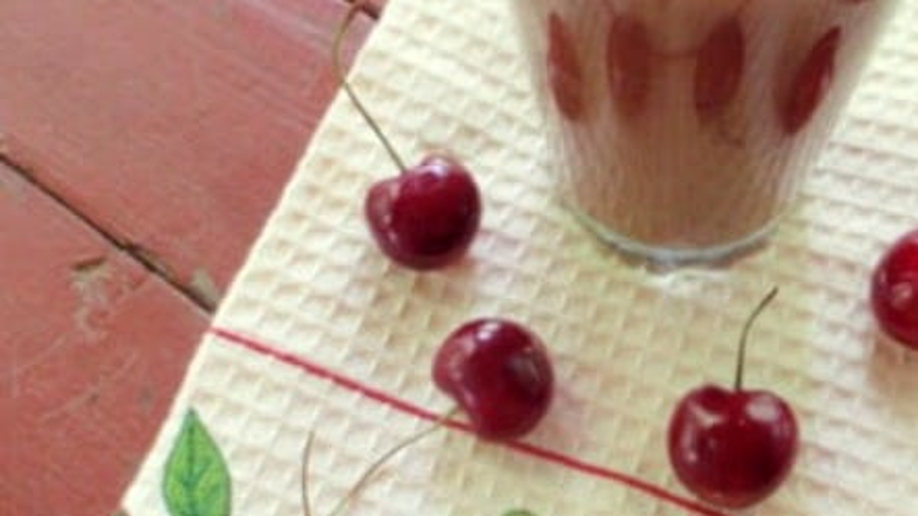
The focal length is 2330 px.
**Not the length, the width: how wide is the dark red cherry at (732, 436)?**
About 2.3 cm

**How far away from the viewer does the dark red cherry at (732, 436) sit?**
About 41.6 cm

